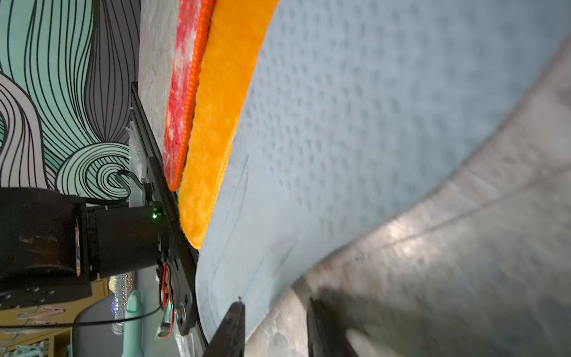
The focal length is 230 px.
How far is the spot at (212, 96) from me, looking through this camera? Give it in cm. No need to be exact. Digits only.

13

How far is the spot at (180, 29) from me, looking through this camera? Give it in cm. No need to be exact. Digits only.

16

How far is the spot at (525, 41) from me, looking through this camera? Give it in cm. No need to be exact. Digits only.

4

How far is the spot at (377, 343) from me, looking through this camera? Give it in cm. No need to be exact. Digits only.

7

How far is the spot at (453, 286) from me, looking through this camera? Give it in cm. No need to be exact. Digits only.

5

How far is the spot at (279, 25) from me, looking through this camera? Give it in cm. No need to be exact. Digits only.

9

